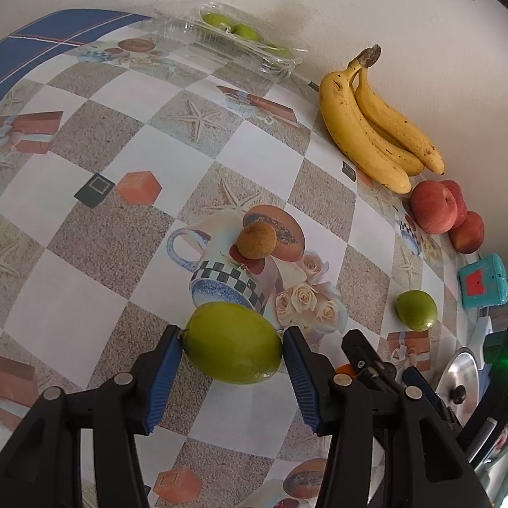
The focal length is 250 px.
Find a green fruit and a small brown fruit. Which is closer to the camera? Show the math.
Green fruit: at (232, 343), depth ≈ 10.4 cm
Small brown fruit: at (257, 241), depth ≈ 15.5 cm
Comparison: 10.4 < 15.5
Closer to the camera: green fruit
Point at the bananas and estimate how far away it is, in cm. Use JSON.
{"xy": [373, 137], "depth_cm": 23.8}
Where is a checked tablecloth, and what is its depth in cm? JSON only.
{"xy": [62, 324], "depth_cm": 12.0}
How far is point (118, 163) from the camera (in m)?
0.157
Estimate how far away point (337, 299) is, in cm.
18.5
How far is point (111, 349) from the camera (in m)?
0.126
